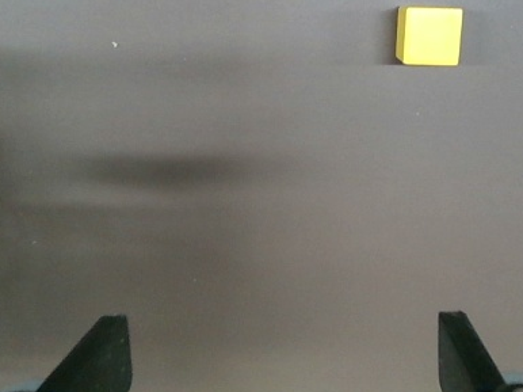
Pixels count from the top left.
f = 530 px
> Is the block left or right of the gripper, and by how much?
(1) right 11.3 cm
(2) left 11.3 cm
1
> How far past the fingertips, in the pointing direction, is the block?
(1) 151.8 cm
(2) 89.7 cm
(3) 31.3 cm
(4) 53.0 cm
3
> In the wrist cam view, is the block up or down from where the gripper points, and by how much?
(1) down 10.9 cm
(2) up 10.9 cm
2
